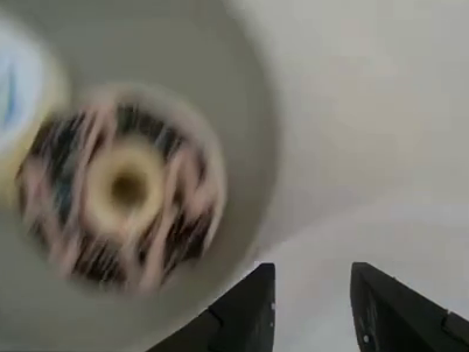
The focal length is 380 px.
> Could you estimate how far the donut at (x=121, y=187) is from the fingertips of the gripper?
Around 0.08 meters
